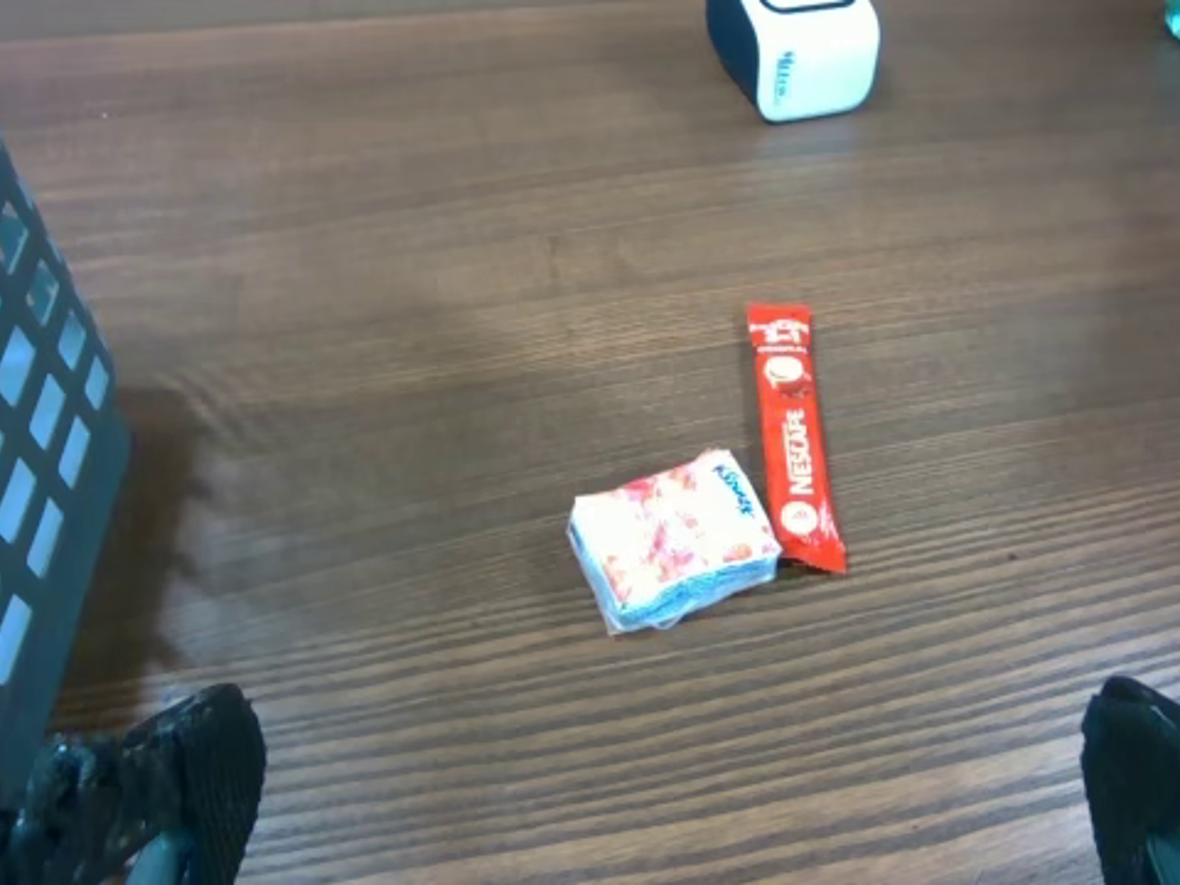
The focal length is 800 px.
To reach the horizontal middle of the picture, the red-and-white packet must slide left.
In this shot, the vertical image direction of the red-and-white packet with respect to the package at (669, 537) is up.
